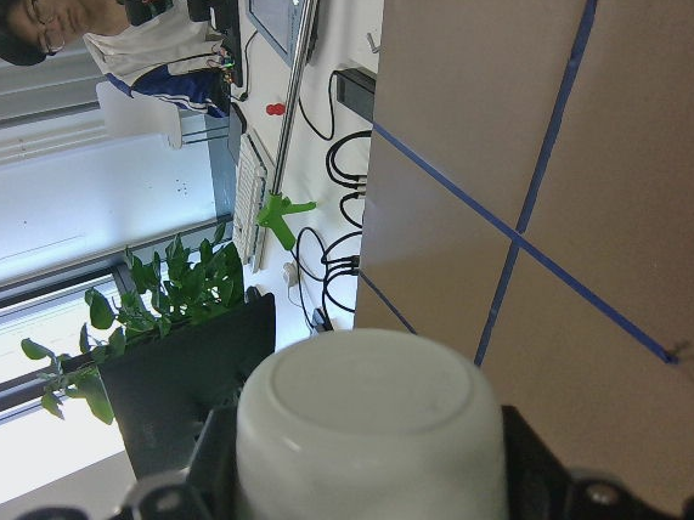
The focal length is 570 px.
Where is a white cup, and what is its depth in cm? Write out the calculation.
Location: (365, 423)
Endpoints: (238, 424), (501, 424)
Span in pixels = 501 − 238 = 263 px
Real span ≈ 5.3 cm
Distance from the camera = focal length × real span ÷ span in pixels = 570 × 5.3 ÷ 263 = 11.5 cm
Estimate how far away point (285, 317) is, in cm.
142.8
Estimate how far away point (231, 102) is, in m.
1.320
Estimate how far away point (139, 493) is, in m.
0.110
